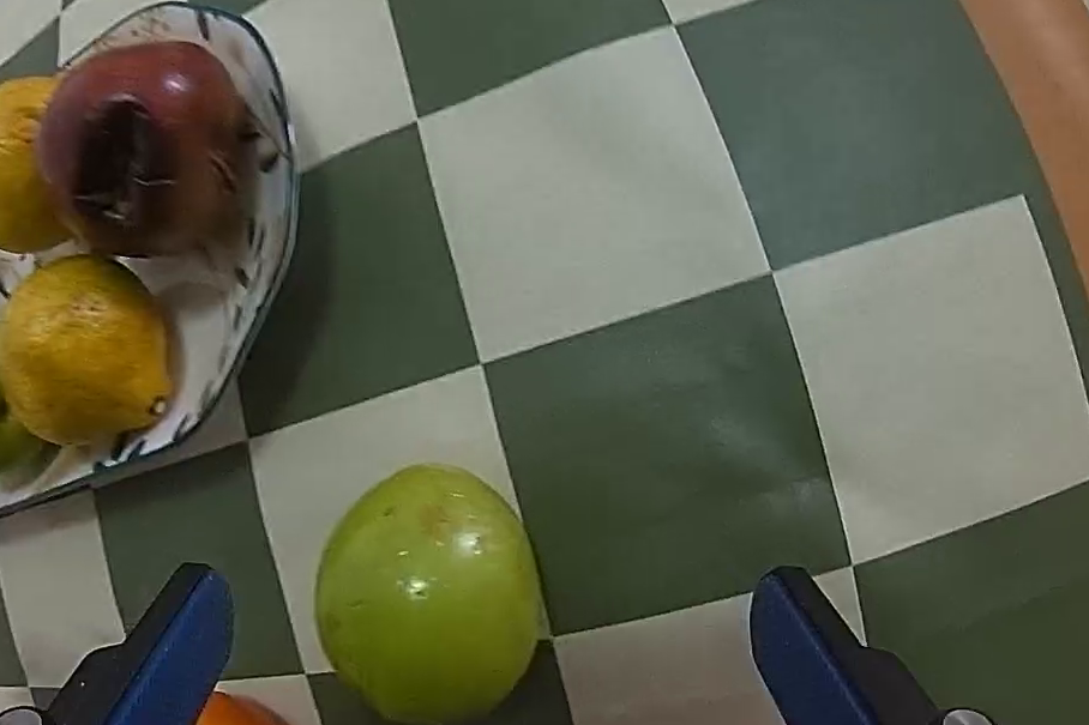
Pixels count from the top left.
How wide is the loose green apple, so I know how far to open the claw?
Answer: 5.3 cm
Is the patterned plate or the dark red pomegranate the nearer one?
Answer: The dark red pomegranate
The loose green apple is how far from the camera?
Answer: 15.2 cm
